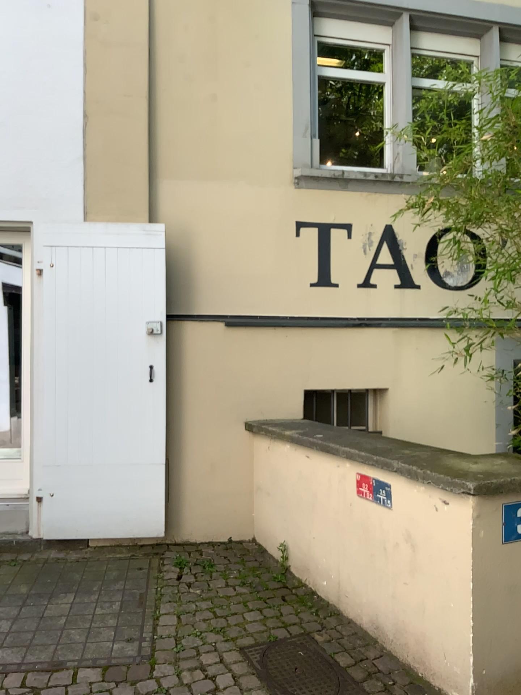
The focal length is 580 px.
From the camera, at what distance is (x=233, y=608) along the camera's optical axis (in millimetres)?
3078

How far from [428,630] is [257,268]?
2.63 meters

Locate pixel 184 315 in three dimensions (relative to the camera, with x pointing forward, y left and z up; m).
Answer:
(4.06, 0.54, 0.21)

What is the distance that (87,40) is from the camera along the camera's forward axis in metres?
3.90

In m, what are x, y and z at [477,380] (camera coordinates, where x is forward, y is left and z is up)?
(4.47, -1.67, -0.27)

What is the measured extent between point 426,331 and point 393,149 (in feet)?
4.82

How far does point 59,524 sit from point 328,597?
1809 millimetres

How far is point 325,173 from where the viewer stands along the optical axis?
4.35m

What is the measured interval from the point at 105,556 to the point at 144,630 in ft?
3.11

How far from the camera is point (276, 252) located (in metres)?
4.28

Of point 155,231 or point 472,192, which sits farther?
point 155,231

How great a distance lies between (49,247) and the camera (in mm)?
3785

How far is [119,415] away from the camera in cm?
379

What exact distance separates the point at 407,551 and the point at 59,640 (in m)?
1.68

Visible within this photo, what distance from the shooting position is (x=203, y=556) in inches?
148

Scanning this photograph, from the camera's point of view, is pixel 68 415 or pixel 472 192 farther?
pixel 68 415

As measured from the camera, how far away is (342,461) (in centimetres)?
302

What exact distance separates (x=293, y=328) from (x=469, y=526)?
2.21m

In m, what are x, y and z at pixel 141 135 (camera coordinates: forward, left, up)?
(3.98, 0.83, 1.44)

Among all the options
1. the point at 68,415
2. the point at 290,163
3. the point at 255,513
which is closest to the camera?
the point at 68,415

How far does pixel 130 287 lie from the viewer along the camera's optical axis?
381 centimetres

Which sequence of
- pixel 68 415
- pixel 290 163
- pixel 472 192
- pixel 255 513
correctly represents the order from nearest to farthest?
pixel 472 192, pixel 68 415, pixel 255 513, pixel 290 163
